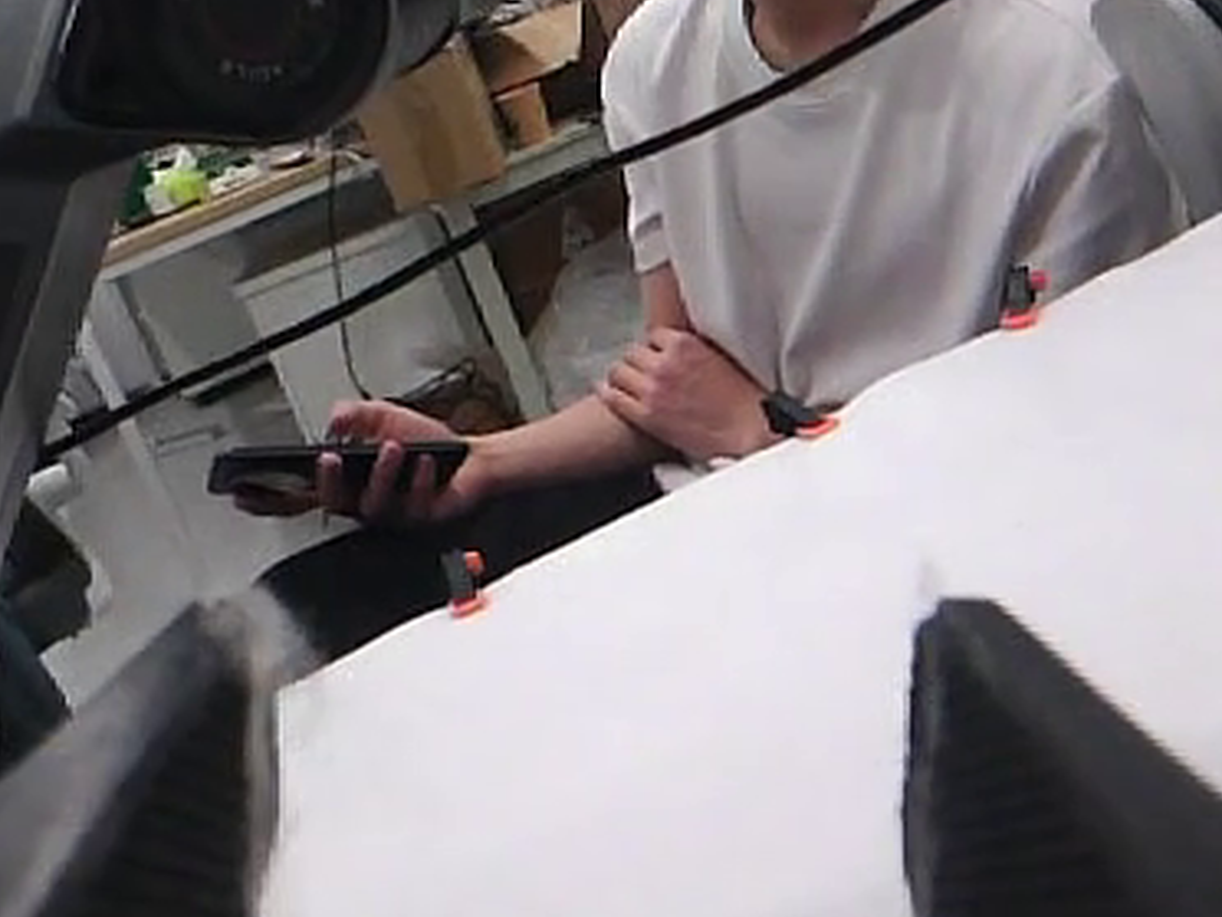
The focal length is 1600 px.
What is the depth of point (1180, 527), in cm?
57.7
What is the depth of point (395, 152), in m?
2.30
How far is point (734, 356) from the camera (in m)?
1.10
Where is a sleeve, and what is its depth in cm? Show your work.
Pixel: (1102, 198)
Opposite edges: (1019, 222), (1157, 153)
Span in pixels = √((1157 - 1019)² + (222 - 153)²) = 154 px
Actual span ≈ 8.3 cm
Depth = focal length × actual span / span in pixels = 1600 × 8.3 / 154 = 86.2 cm
